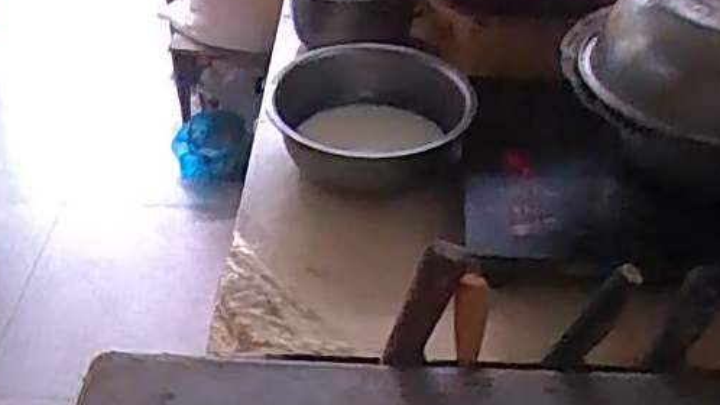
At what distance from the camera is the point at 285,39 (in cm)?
113.6

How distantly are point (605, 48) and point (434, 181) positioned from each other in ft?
0.734

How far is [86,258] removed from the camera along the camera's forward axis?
2.205m

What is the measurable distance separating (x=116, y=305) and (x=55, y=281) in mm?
191

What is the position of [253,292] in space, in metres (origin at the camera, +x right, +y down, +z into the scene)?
(-0.094, 0.080, 0.743)

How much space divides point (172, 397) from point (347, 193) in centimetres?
30.9

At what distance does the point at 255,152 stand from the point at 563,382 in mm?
425

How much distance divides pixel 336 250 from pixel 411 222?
78mm

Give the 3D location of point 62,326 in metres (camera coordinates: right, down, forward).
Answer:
(-0.705, 0.293, 1.979)

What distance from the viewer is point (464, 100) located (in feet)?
2.934

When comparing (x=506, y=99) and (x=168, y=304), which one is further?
(x=168, y=304)

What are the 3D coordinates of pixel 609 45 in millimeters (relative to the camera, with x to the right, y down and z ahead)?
(215, -135, 745)

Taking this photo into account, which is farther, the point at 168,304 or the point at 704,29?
the point at 168,304

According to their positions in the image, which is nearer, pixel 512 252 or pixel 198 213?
pixel 512 252

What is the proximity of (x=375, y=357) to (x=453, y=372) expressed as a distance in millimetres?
64

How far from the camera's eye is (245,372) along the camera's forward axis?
0.663 meters

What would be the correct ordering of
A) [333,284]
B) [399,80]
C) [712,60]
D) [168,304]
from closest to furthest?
[712,60]
[333,284]
[399,80]
[168,304]

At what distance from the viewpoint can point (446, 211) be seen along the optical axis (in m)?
0.803

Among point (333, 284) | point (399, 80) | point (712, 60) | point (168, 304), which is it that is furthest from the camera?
point (168, 304)

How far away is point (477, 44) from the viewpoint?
96.3 cm

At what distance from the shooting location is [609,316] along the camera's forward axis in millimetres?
653

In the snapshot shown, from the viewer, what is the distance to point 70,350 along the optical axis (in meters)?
1.944

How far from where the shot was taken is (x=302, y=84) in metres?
0.961
